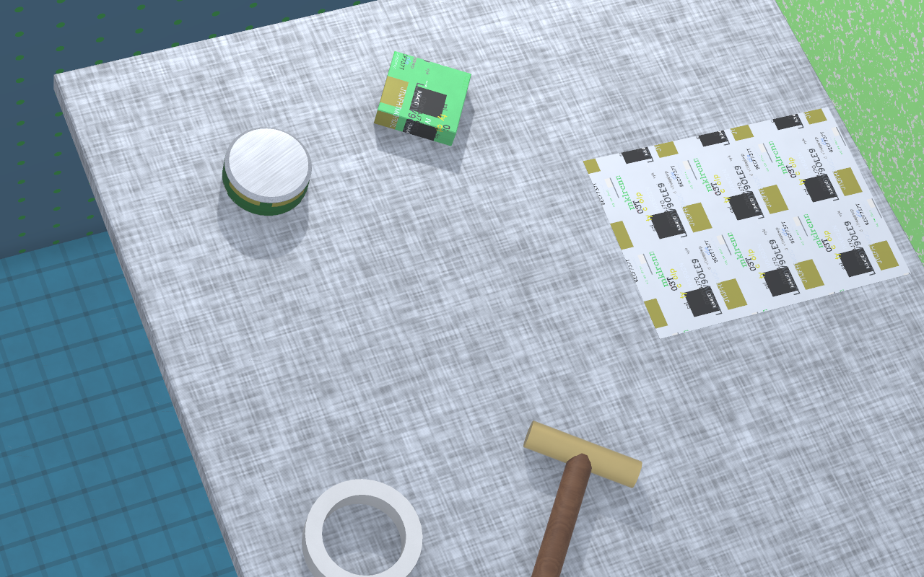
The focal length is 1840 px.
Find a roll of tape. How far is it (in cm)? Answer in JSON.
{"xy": [369, 497], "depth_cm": 166.4}
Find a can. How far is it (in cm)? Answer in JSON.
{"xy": [266, 171], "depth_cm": 177.8}
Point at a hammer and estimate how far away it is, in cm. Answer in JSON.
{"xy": [572, 486], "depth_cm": 170.3}
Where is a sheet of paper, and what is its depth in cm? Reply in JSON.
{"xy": [744, 221], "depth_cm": 190.7}
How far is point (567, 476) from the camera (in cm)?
171.1
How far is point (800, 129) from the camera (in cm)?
197.6
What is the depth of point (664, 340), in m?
1.82
